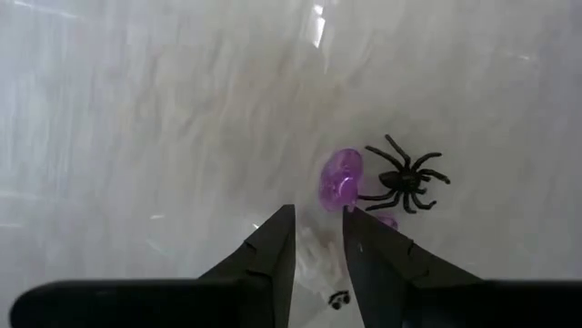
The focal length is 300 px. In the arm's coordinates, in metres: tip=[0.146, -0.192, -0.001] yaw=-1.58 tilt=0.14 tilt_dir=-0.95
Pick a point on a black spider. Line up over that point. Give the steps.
Black spider: at (403, 180)
Where the gripper would land: (318, 213)
Gap right in the image ~ 0.030 m
Gap up in the image ~ 0.013 m
Image right, in the arm's axes = (cos(yaw), sin(yaw)) = (cos(-1.58), sin(-1.58)) = (-0.009, -1.000)
Image up, in the arm's axes = (-sin(yaw), cos(yaw)) = (1.000, -0.009)
Move = gap right * image right + gap up * image up = 0.030 * (-0.009, -1.000) + 0.013 * (1.000, -0.009) = (0.013, -0.030) m
Goal = tip + move = (0.146, -0.192) + (0.013, -0.030) = (0.159, -0.222) m
Distance to move = sqrt(0.013**2 + (-0.030)**2) = 0.033 m
Lined up before moving (within 0.02 m)? 0.033 >= 0.02, so no
